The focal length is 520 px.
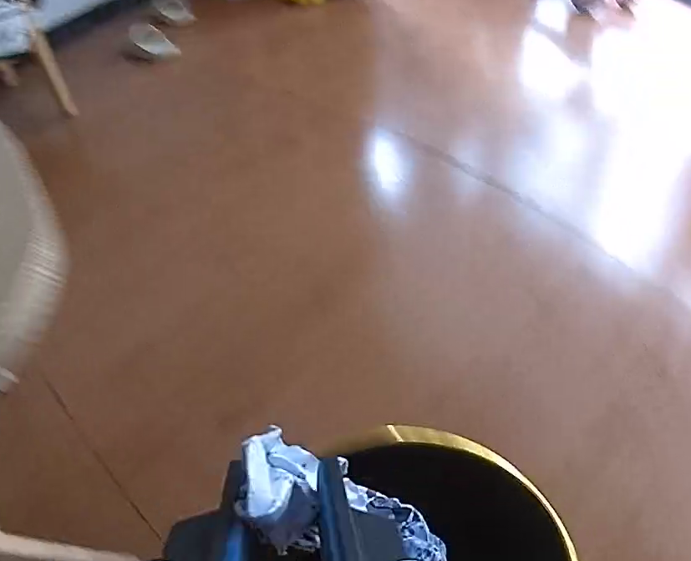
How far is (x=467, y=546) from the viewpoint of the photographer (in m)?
0.361

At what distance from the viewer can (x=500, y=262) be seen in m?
0.792

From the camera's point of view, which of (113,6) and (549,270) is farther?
(113,6)

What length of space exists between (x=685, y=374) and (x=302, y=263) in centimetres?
62.5

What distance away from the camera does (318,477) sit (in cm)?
10.5

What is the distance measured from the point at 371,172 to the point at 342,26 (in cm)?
79.8

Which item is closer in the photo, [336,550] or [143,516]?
[336,550]

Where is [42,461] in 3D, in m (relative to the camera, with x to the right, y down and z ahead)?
(-0.416, 0.240, 0.583)

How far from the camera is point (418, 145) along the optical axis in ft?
3.310

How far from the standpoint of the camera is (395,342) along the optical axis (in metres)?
0.698

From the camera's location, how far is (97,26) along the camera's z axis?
1.798 m

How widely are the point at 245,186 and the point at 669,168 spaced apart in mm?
931

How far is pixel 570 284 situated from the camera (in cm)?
76.1

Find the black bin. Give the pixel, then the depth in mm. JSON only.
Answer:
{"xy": [491, 524], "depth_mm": 343}

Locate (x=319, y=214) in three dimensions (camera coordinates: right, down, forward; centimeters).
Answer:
(-4.3, -11.5, 87.9)

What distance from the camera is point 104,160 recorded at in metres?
1.057

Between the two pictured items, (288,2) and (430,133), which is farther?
(288,2)

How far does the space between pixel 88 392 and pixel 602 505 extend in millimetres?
711
